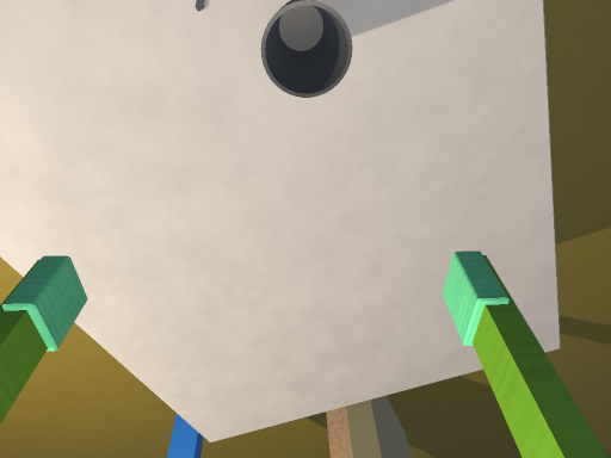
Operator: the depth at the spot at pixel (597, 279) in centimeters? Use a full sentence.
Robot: The spot at pixel (597, 279) sits 162 cm from the camera.
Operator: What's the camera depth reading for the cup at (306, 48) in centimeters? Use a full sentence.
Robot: The distance between the lens and the cup at (306, 48) is 38 cm.
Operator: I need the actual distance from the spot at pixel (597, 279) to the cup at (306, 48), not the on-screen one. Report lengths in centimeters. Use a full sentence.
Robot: A string stretched from the spot at pixel (597, 279) to the cup at (306, 48) would measure 173 cm.
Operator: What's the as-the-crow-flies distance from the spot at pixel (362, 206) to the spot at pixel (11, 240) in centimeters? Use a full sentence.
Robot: The estimated distance from the spot at pixel (11, 240) to the spot at pixel (362, 206) is 43 cm.
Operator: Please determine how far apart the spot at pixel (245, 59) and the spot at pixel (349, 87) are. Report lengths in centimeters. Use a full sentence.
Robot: A string stretched from the spot at pixel (245, 59) to the spot at pixel (349, 87) would measure 11 cm.
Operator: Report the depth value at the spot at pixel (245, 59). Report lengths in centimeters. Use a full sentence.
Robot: The spot at pixel (245, 59) sits 39 cm from the camera.
